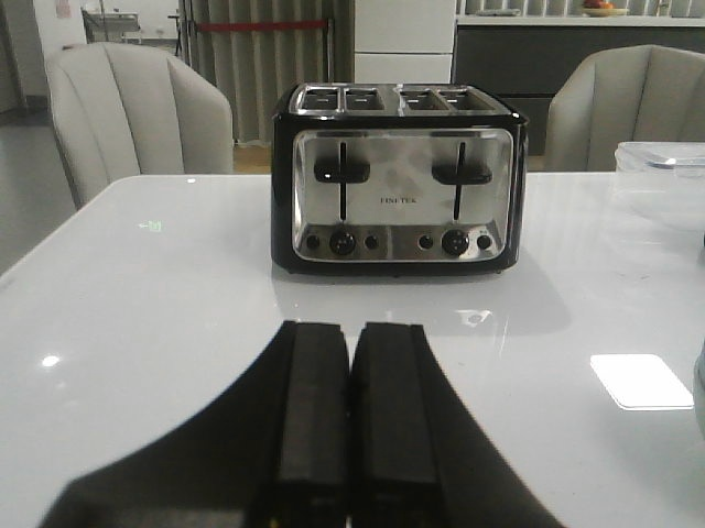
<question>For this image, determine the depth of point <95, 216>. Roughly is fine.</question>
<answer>Estimated at 74 centimetres.</answer>
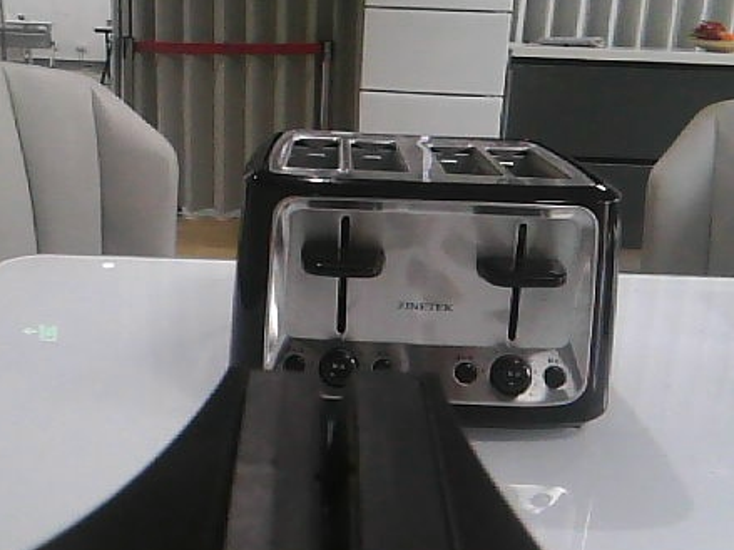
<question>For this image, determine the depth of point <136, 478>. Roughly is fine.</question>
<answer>Estimated at 9 centimetres.</answer>
